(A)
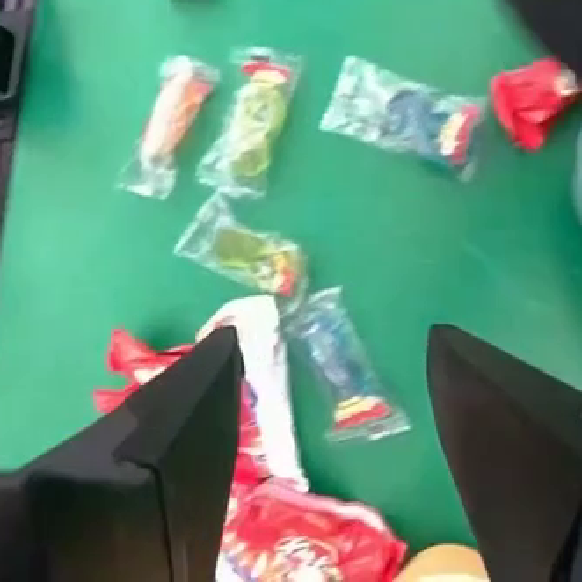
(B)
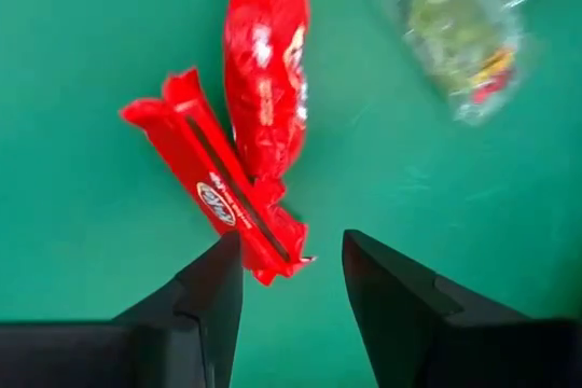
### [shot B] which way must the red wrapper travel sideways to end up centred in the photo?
right

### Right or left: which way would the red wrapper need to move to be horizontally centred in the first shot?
left

